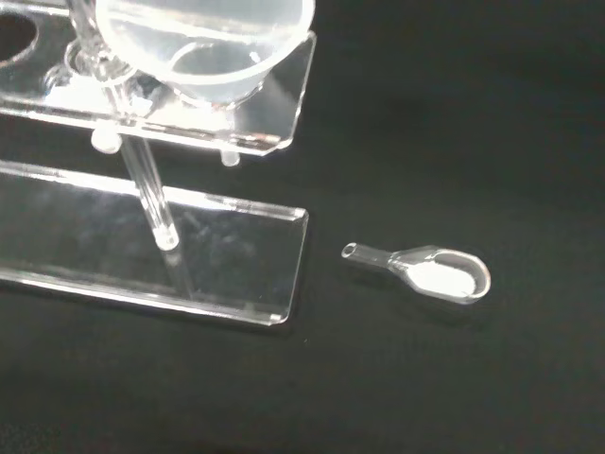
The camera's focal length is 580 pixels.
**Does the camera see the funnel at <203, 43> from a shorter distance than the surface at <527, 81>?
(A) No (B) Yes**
(B)

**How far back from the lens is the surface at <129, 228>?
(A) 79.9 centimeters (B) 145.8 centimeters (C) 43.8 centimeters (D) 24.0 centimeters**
(C)

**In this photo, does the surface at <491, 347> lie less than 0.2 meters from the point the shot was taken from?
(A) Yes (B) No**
(B)

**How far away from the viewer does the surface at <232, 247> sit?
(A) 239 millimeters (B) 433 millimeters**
(B)

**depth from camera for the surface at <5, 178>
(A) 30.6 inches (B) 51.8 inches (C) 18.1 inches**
(C)

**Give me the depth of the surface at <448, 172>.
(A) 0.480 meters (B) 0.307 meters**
(A)

